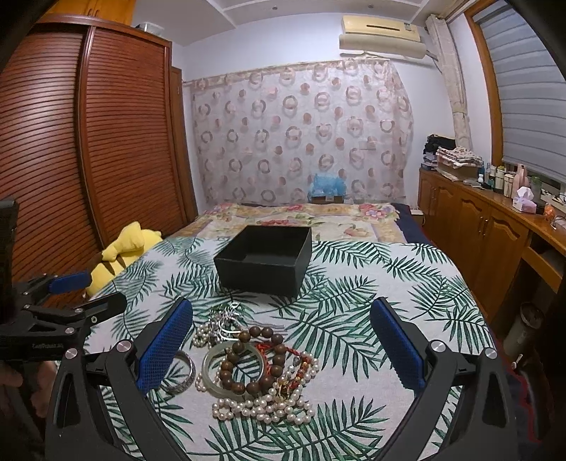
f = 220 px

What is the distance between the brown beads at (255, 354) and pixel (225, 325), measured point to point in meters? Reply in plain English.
I'd say 0.07 m.
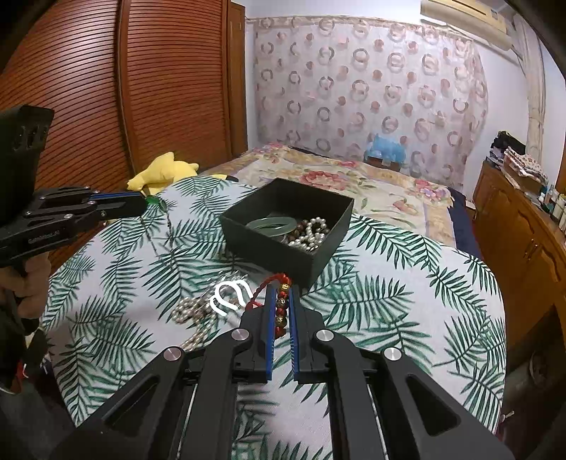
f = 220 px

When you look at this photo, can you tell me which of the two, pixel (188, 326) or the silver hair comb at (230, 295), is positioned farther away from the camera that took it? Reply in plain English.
Probably the silver hair comb at (230, 295).
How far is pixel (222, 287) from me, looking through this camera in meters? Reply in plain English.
0.24 m, roughly.
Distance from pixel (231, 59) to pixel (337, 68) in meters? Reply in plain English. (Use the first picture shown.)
About 1.14 m apart.
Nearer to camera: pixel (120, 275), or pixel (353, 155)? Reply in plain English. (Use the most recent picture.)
Pixel (120, 275).
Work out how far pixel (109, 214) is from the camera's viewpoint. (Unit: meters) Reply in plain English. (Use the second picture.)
I'd estimate 0.13 m.
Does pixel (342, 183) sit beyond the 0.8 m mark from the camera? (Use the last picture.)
Yes.
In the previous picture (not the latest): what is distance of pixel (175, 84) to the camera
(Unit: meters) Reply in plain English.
Estimated at 1.75 m.
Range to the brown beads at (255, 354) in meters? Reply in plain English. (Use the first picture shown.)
0.22 m or so.
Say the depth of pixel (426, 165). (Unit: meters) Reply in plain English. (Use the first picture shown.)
Maybe 1.73 m.
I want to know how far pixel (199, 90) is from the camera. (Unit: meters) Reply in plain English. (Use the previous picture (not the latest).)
Somewhere near 1.91 m.
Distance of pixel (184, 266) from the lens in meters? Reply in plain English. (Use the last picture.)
Pixel (184, 266) sits about 0.27 m away.
